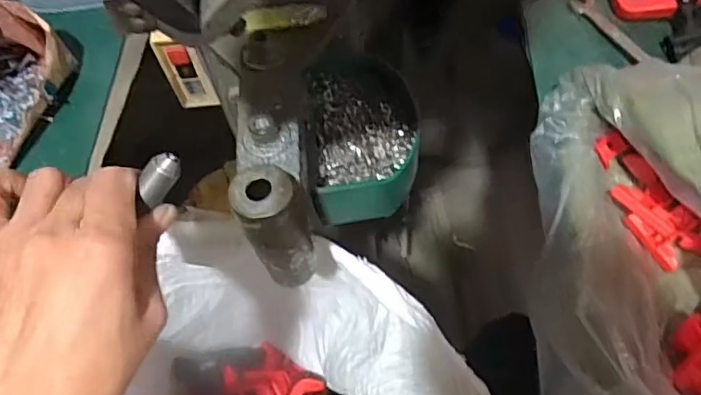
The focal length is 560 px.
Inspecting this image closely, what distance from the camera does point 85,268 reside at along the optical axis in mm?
239

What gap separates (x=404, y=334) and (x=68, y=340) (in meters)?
0.344

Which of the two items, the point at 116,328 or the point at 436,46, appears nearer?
the point at 116,328

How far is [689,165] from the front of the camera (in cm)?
41.4

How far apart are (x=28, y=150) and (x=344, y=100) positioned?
321mm

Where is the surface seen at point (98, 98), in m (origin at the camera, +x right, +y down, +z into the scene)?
(-0.260, -0.102, 0.580)

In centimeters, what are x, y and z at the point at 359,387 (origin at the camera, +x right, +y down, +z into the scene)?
(0.9, 18.9, 56.3)

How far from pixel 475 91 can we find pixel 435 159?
7.55 inches

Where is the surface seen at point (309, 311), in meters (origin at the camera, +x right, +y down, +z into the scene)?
(-0.052, 0.145, 0.715)

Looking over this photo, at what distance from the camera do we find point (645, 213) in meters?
0.460

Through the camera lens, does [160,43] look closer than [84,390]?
No

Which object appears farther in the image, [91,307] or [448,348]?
[448,348]

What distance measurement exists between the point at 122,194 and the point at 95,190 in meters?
0.011

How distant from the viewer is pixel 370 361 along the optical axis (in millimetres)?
558

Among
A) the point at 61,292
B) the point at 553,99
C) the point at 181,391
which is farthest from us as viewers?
the point at 181,391

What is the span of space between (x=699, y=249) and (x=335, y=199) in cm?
29.4

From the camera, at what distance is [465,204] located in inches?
53.53

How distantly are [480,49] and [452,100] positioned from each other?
0.455 ft

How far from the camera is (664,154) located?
16.81 inches

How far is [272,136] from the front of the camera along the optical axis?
360 millimetres

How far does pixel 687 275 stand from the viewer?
470mm

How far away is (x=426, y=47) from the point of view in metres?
1.289

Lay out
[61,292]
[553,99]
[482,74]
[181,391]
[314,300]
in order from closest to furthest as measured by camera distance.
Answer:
[61,292] < [553,99] < [314,300] < [181,391] < [482,74]
